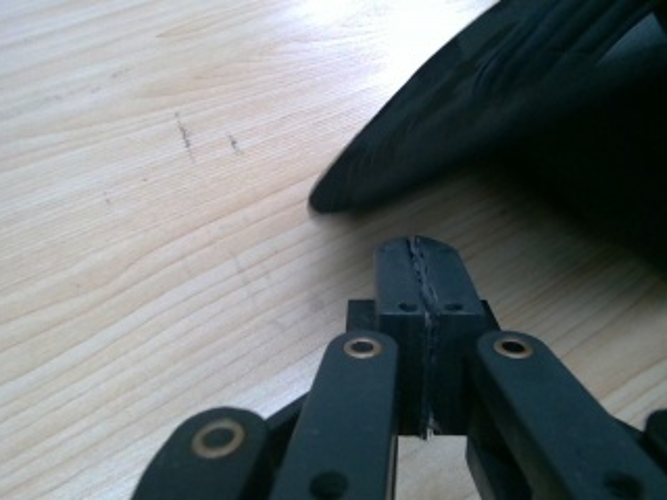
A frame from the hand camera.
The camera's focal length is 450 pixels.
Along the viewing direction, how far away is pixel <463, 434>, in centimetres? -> Around 8.0 centimetres.
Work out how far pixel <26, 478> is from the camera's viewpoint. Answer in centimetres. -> Around 15.0 centimetres.
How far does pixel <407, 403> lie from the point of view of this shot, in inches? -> Around 3.2 inches.
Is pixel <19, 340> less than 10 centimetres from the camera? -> No.
